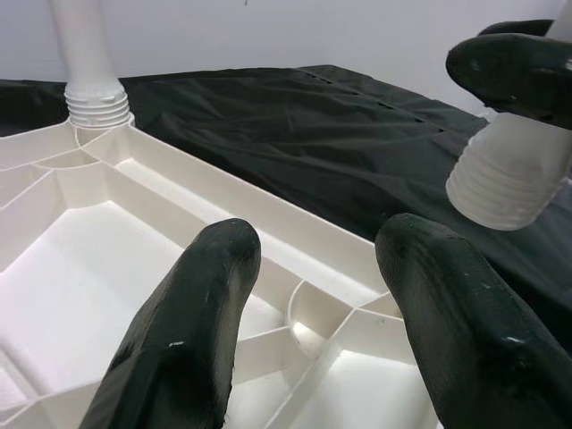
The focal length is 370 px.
[INFO] shallower of the point at x=213, y=38 and the point at x=33, y=296: The point at x=33, y=296
[INFO] the point at x=68, y=323 camera range: 18.0 cm
[INFO] relative depth the point at x=355, y=199 wrt the point at x=281, y=281: 9.7 cm
[INFO] viewer distance to the point at x=261, y=411: 15.0 cm
[INFO] the point at x=37, y=215 observed depth: 23.4 cm
[INFO] true distance the point at x=33, y=296 to the point at x=261, y=411: 13.9 cm
